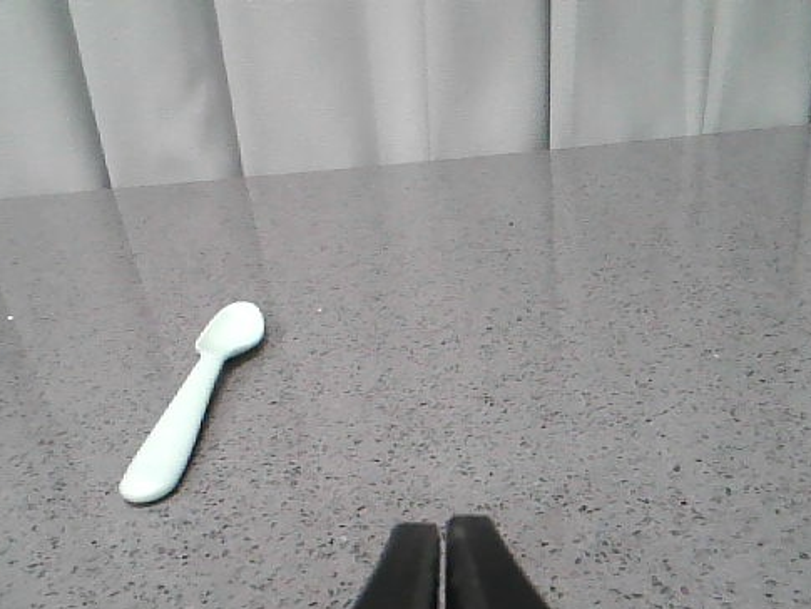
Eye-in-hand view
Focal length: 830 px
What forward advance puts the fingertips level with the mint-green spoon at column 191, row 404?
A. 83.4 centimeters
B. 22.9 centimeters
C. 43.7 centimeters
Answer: B
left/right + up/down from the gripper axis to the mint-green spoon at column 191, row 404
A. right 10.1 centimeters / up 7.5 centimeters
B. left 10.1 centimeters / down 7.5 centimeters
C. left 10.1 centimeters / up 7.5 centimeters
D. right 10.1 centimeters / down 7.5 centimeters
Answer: B
